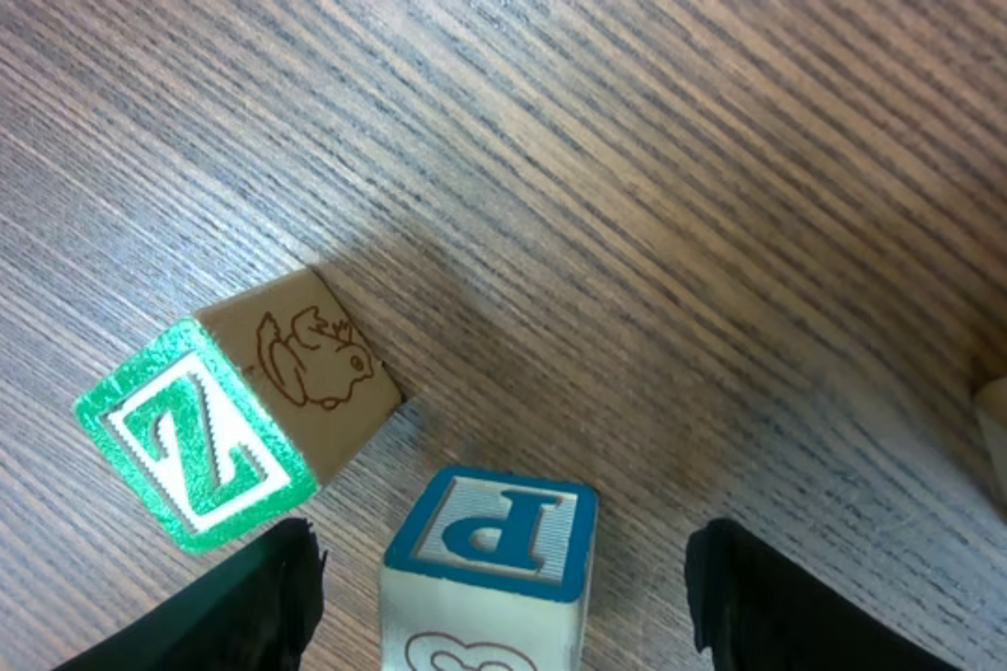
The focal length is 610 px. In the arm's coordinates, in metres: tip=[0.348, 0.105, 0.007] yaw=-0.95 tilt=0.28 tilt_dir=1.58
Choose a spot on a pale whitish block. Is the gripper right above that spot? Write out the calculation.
Pale whitish block: pixel (485, 575)
Where the gripper would land: (507, 550)
Gap right in the picture ≈ -0.001 m
Gap up in the picture ≈ 0.004 m
Picture right, in the arm's axes = (cos(yaw), sin(yaw)) = (cos(-0.95), sin(-0.95)) = (0.582, -0.813)
Picture up, in the arm's axes = (-sin(yaw), cos(yaw)) = (0.813, 0.582)
Move = gap right * picture right + gap up * picture up = -0.001 * (0.582, -0.813) + 0.004 * (0.813, 0.582) = (0.003, 0.003) m
Target = tip + move = (0.348, 0.105) + (0.003, 0.003) = (0.351, 0.108) m
Length of the move = sqrt(0.003^2 + 0.003^2) = 0.004 m
Lined up (within 0.02 m)? 0.004 < 0.02, so yes
